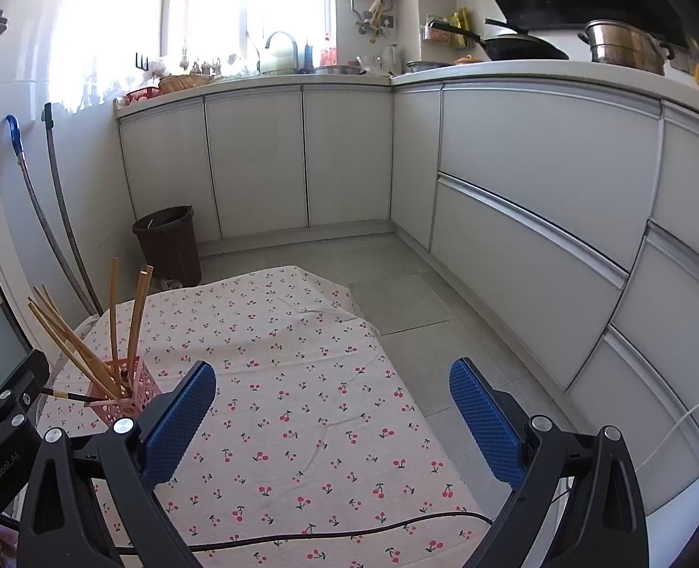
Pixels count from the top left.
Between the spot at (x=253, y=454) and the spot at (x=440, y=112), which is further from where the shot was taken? Of the spot at (x=440, y=112) and the spot at (x=253, y=454), the more remote from the camera is the spot at (x=440, y=112).
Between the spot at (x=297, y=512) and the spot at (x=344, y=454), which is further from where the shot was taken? Of the spot at (x=344, y=454) and the spot at (x=297, y=512), the more remote from the camera is the spot at (x=344, y=454).
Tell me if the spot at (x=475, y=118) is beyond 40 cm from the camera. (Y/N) Y
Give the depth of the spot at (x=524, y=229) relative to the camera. The spot at (x=524, y=229) has a depth from the camera of 61.6 cm.
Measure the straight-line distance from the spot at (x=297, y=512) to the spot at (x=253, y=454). The actual distance between the spot at (x=297, y=512) and the spot at (x=253, y=454) is close to 9.0 cm.
